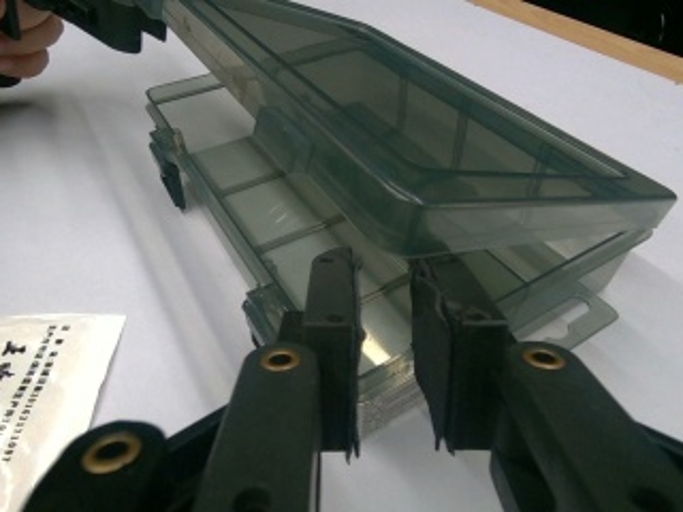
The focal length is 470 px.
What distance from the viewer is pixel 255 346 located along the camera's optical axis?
6.80 inches

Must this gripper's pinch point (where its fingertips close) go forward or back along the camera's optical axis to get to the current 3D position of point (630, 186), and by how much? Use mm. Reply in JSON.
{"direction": "forward", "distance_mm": 34}

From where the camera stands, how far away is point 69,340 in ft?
0.568

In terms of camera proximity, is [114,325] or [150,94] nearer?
[114,325]

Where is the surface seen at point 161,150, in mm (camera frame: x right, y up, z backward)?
(-82, 48, -210)

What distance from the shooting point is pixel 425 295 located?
0.086 m

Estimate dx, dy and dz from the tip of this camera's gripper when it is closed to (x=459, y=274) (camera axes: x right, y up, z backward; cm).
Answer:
(1.3, 0.3, 2.7)

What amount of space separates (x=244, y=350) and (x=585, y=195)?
0.404 ft

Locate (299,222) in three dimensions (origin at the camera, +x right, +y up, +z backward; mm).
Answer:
(-20, 16, -220)

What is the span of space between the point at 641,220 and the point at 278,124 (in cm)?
12.0

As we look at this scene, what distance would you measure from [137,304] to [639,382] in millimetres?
190

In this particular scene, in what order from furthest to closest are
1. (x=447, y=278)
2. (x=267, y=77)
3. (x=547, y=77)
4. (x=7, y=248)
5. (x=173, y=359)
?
(x=547, y=77)
(x=7, y=248)
(x=173, y=359)
(x=267, y=77)
(x=447, y=278)

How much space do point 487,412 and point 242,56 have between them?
109mm

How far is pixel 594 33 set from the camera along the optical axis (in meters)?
0.441

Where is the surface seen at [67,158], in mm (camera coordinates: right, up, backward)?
(-156, 55, -264)

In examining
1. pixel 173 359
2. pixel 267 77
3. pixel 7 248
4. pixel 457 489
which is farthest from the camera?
pixel 7 248

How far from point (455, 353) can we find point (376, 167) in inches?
1.48

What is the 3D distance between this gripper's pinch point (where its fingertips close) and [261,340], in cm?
4.6

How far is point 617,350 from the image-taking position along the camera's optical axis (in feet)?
0.558

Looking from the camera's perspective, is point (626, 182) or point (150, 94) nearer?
point (626, 182)

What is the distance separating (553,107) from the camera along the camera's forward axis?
298 millimetres

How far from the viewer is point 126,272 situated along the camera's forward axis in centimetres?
20.1

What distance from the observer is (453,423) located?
7.6cm

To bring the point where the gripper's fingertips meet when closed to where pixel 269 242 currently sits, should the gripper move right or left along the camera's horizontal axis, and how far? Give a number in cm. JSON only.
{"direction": "left", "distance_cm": 4.2}

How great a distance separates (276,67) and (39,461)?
137 millimetres

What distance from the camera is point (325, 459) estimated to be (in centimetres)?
14.4

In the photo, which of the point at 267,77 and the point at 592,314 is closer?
the point at 267,77
